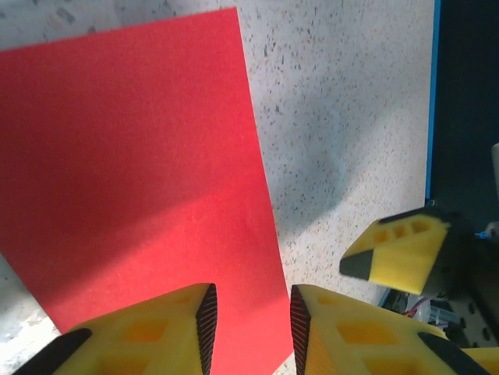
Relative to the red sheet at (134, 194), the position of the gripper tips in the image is lower.
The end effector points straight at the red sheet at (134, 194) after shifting 1.7 inches left and 0.8 inches up.
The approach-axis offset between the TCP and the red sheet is 1.2 inches.
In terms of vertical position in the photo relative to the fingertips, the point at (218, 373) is further down.
